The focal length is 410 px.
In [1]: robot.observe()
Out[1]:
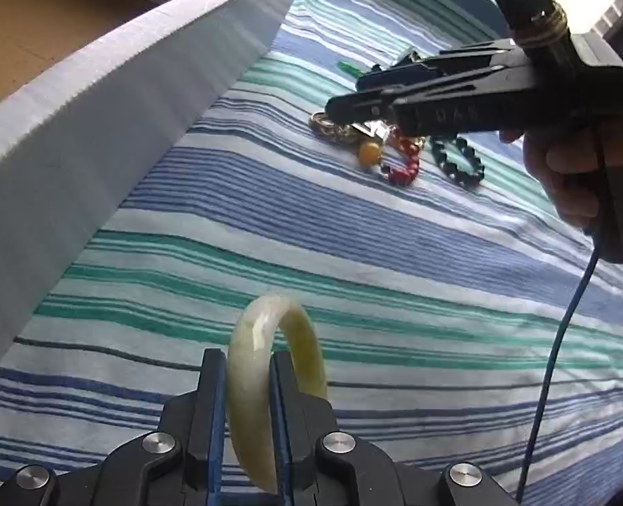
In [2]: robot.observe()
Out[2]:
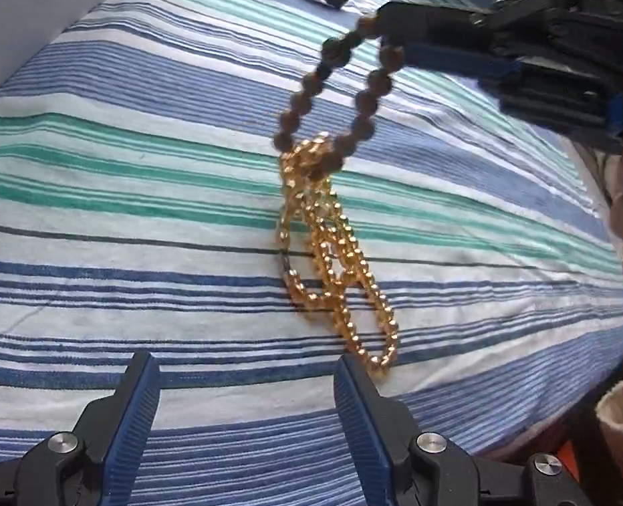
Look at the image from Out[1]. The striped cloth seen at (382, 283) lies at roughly 24.5 cm from the camera.
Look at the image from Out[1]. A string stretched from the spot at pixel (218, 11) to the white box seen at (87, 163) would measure 8.5 cm.
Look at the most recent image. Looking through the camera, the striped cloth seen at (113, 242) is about 14.5 cm away.
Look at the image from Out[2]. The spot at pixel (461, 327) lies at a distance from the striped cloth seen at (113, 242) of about 19.5 cm.
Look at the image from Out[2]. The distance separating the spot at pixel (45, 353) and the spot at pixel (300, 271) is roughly 11.4 cm.
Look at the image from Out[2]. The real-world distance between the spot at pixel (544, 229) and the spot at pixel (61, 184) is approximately 44.4 cm.
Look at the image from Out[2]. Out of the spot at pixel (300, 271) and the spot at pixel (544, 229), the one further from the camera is the spot at pixel (544, 229).
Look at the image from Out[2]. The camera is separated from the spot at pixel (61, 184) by 14.2 cm.
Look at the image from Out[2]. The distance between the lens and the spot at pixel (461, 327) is 23.4 cm.
